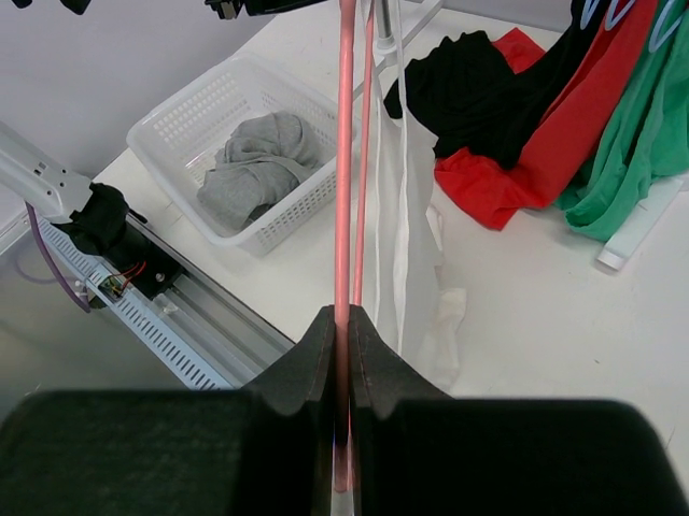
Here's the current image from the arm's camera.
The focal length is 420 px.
Is the measured width of the white basket at (x=176, y=142) above 64cm? True or false?
Answer: False.
Would the white basket at (x=176, y=142) need to be nudged right or left to be horizontally centred in the image?
Answer: right
Relative to the white basket at (x=176, y=142), how far left/right, up/down and forward/back is the grey garment at (x=271, y=155), using the camera's directions? Give it in cm. Roughly is fine. Use signs: + is right and up and forward.
Answer: [+19, -5, -11]
